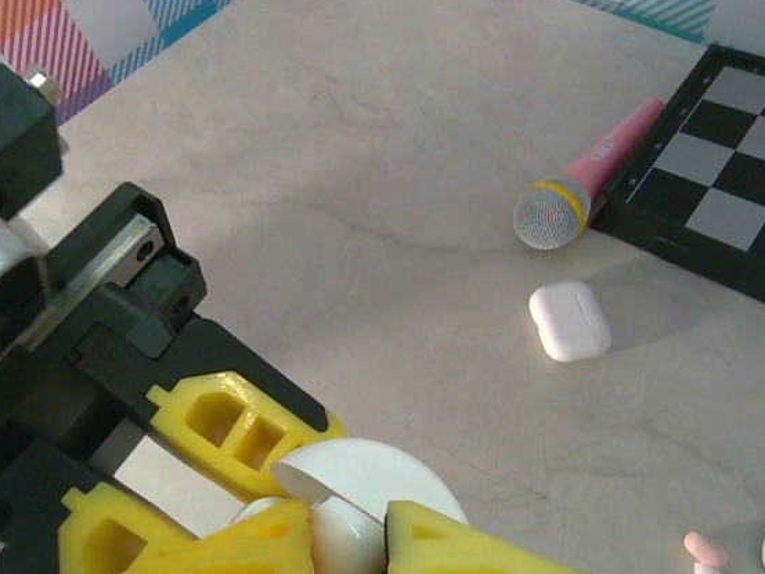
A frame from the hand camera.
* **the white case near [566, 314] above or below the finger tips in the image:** above
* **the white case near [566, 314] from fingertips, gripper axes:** 15.3 centimetres right, 8.5 centimetres down, 27.2 centimetres forward
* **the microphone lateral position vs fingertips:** 14.9 centimetres right
